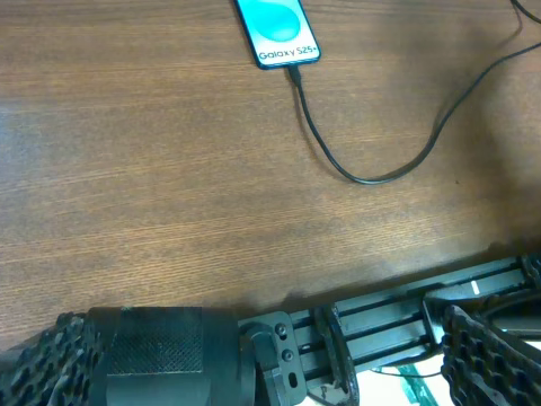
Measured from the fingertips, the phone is 37 centimetres away.
